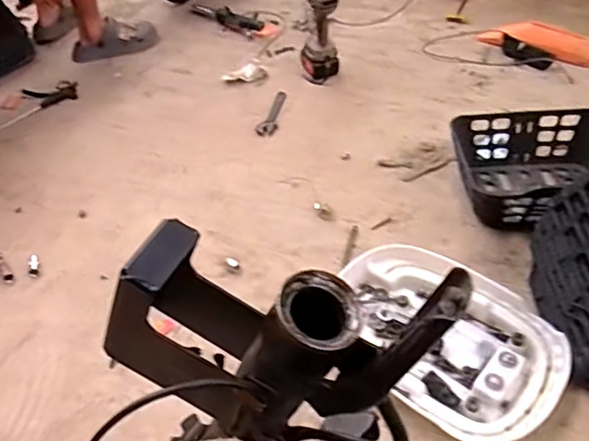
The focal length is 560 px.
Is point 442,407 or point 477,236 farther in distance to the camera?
point 477,236

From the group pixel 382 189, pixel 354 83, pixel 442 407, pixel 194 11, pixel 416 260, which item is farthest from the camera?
pixel 194 11

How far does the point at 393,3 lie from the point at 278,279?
139.1 centimetres

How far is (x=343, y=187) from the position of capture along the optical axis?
4.230ft

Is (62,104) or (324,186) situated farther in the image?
(62,104)

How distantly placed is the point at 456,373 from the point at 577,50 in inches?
46.30

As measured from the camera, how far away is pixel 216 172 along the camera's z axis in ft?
4.472

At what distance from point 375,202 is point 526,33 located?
2.821ft

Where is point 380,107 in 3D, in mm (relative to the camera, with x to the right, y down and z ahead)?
(233, -306, 1527)

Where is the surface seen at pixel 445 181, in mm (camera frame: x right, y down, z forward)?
(340, -88, 1283)

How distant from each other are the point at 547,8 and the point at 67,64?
1643 mm

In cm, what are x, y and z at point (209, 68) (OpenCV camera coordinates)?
(-27.3, -48.9, 177.7)

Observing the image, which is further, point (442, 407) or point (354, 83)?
point (354, 83)

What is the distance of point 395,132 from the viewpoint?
4.699ft

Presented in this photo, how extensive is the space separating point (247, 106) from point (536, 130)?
29.60 inches

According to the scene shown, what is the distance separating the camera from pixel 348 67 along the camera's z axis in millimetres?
1691

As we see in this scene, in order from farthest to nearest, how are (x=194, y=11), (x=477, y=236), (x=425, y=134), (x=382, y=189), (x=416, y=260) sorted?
(x=194, y=11), (x=425, y=134), (x=382, y=189), (x=477, y=236), (x=416, y=260)

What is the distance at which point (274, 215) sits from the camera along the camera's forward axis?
1228 millimetres

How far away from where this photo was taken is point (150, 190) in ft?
4.323

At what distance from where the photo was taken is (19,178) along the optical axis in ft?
4.611

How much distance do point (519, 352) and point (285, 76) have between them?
3.565ft

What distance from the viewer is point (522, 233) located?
114.0 cm

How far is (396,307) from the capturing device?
38.88 inches
